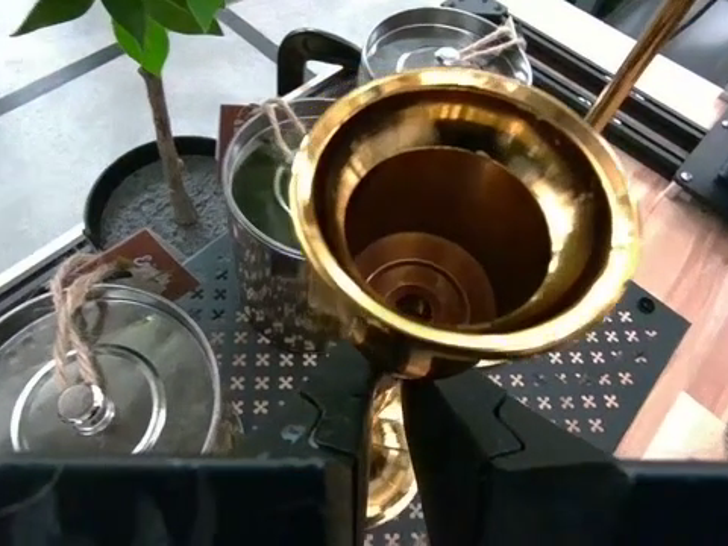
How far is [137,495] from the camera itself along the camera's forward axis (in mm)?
34

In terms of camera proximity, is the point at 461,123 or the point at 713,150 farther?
the point at 713,150

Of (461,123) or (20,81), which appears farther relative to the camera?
(20,81)

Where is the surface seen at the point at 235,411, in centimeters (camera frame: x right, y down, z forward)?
(-6.0, 6.4, 22.5)

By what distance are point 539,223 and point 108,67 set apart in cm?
207.7

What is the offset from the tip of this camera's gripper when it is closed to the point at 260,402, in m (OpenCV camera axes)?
(-0.054, 0.041, 0.119)

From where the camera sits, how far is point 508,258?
9.2 centimetres

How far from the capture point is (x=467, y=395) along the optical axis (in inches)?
2.94

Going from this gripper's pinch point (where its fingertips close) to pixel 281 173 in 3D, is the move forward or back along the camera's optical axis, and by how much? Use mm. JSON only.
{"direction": "forward", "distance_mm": 75}

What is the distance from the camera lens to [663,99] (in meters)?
0.578

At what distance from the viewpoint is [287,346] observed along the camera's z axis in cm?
24.0

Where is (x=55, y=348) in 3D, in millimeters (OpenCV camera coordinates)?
(-89, 22, 136)

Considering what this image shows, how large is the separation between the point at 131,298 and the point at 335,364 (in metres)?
0.090

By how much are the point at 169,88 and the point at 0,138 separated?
568mm

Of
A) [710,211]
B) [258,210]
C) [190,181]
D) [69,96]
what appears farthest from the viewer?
[69,96]

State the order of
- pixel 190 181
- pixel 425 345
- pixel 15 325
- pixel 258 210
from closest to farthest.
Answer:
pixel 425 345 → pixel 15 325 → pixel 258 210 → pixel 190 181

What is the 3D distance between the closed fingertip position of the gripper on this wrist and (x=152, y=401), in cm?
7.3

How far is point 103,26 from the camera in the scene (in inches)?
73.56

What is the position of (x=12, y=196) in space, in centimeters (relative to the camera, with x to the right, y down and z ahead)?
(-106.3, -23.2, 142.7)

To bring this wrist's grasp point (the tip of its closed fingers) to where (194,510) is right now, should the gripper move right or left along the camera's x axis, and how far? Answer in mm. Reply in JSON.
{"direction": "left", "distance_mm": 17}

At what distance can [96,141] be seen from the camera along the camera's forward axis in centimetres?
157.4

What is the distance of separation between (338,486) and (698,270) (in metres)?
0.538

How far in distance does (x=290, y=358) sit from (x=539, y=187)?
17.9cm

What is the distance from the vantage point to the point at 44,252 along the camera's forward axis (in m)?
0.398

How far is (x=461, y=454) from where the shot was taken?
0.066 metres
